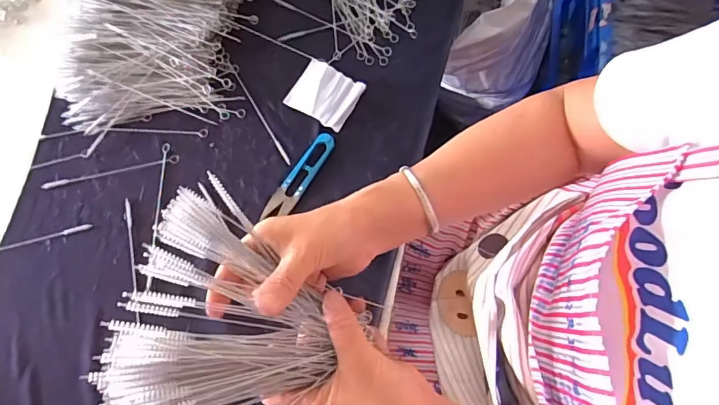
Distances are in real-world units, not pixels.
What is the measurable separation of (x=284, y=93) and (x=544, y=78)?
0.651m

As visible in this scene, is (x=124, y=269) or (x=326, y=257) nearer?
(x=326, y=257)

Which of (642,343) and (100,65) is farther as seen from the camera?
(100,65)

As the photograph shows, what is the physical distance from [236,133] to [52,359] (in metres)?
0.316

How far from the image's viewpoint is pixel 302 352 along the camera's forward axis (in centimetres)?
34.1

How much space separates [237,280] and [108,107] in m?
0.374

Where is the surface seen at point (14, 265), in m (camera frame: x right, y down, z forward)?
(-0.398, 0.073, 0.548)

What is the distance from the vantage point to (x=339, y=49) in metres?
0.568

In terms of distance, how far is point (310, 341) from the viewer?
347 mm

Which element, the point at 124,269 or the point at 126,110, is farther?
the point at 126,110

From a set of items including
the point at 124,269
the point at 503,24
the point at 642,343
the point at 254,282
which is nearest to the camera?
the point at 642,343

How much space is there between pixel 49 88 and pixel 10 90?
6.4 cm

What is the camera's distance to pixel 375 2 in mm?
569

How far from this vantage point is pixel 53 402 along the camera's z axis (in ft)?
1.616

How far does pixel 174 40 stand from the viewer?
0.547 m

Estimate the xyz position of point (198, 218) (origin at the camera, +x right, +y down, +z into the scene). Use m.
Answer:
(-0.112, 0.011, 0.330)

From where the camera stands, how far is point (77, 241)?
1.790 feet

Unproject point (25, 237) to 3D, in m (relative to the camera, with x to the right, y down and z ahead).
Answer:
(-0.388, 0.040, 0.552)

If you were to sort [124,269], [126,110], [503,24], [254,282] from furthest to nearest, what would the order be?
[503,24] → [126,110] → [124,269] → [254,282]

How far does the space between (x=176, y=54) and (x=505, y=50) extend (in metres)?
0.505

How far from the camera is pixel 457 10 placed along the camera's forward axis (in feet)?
1.850

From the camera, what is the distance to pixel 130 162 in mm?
564

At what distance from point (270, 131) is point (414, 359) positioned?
30.9 cm
